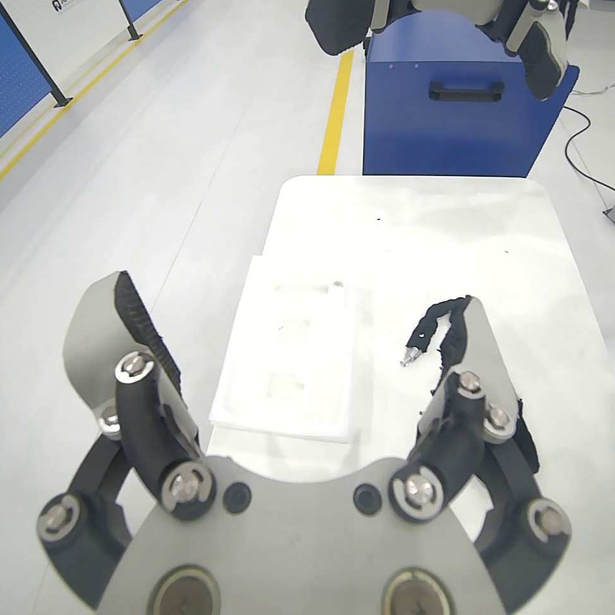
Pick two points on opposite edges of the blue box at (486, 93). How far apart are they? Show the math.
Physical size ≈ 40.0 cm
Edges: (365, 91), (567, 96)
Size in pixels = √((567 - 365)² + (96 - 91)²) = 202 px
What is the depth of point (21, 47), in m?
2.178
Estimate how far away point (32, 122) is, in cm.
252.6
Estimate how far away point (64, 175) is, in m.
2.006
